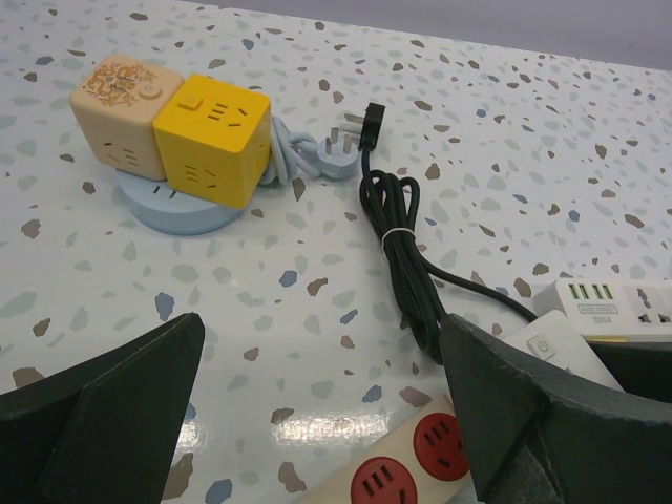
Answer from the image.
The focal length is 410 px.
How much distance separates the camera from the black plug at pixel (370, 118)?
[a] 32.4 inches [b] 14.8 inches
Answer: [b]
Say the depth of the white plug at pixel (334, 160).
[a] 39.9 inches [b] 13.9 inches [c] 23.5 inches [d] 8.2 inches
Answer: [b]
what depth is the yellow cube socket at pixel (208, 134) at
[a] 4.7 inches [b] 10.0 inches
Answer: [b]
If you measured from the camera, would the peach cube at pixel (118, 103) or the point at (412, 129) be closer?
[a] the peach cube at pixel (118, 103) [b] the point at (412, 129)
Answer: [a]
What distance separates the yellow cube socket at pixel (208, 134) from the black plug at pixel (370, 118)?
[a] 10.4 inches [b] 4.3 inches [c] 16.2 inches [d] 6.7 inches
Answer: [d]
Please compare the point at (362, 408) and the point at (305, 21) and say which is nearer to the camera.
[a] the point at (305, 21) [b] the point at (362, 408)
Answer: [b]
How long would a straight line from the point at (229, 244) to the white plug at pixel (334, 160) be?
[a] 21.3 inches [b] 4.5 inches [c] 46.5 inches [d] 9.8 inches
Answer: [b]
